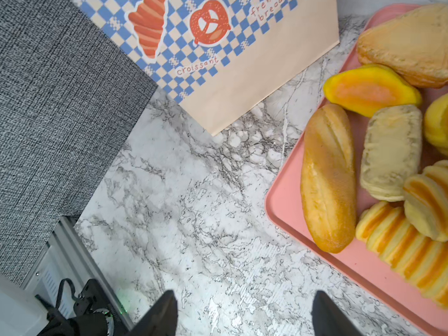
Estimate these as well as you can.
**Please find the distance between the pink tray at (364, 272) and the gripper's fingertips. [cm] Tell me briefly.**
About 24.6cm straight-line.

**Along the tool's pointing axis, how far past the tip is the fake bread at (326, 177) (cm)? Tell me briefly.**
About 18.5cm along the axis.

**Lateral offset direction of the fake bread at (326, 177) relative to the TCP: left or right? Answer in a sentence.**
I'm going with right.

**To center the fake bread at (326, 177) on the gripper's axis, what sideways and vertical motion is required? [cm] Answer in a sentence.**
It's 10.7cm right and 3.5cm down.

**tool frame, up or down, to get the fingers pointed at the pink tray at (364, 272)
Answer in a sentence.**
Shift down.

